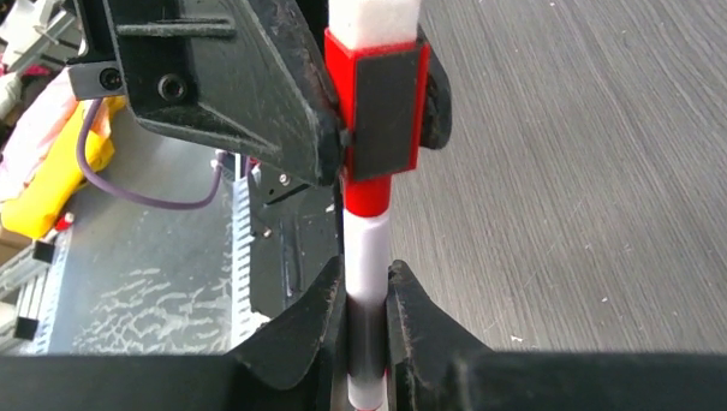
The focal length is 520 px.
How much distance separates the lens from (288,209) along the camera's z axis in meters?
0.49

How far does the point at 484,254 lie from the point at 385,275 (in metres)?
0.26

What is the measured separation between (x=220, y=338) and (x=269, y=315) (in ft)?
0.20

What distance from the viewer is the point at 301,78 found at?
0.08 m

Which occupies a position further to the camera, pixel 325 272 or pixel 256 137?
pixel 325 272

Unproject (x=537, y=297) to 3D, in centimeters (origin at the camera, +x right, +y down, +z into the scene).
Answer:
(10.9, 5.7, 32.1)

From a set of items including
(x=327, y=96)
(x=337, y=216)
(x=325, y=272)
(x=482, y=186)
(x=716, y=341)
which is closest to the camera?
(x=327, y=96)

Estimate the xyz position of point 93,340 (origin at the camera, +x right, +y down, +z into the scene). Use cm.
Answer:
(-31.3, 15.7, 60.7)

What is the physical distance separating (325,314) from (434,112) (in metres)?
0.04

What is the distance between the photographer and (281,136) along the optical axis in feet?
0.30

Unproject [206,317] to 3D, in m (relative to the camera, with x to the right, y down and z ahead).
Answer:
(-0.150, 0.107, 0.500)

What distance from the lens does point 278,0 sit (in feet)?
0.28

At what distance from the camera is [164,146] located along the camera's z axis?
69.4cm

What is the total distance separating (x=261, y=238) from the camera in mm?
497

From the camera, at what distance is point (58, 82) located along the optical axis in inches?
32.85

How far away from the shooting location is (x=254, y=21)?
86 millimetres

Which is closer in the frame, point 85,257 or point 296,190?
point 296,190

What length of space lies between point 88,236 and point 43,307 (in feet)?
0.38

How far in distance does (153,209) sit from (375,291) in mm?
591

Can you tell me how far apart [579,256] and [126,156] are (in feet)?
2.13

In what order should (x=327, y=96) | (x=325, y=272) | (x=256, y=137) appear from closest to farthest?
1. (x=327, y=96)
2. (x=256, y=137)
3. (x=325, y=272)

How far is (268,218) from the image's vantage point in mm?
502

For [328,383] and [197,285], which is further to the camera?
[197,285]
